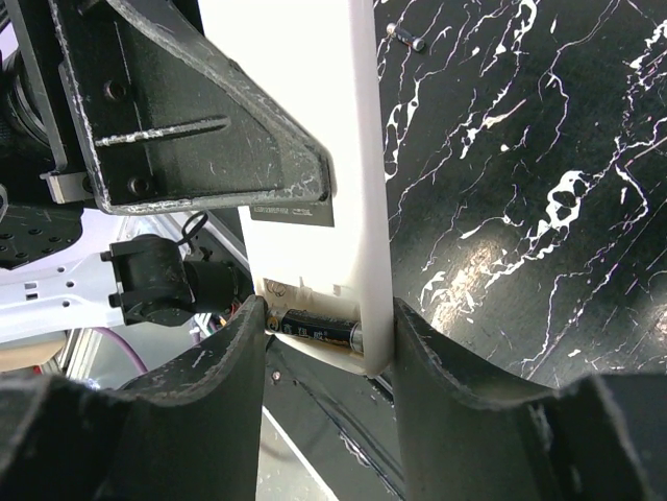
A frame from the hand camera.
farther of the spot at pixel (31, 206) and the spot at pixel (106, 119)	the spot at pixel (31, 206)
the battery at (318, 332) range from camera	12.7 cm
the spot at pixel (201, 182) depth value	12.8 cm
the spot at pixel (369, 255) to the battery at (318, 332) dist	3.2 cm
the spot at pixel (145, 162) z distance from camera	13.8 cm
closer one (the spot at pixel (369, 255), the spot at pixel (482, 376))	the spot at pixel (482, 376)
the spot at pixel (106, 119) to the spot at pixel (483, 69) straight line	30.8 cm
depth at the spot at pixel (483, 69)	33.9 cm
